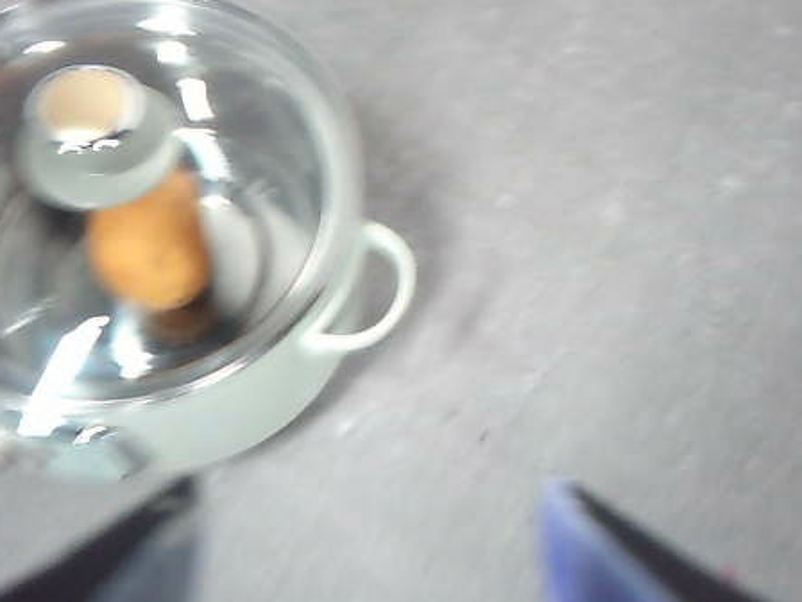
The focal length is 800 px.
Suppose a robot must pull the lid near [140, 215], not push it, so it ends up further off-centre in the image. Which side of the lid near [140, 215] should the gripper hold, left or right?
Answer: left
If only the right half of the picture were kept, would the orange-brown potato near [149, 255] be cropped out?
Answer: yes
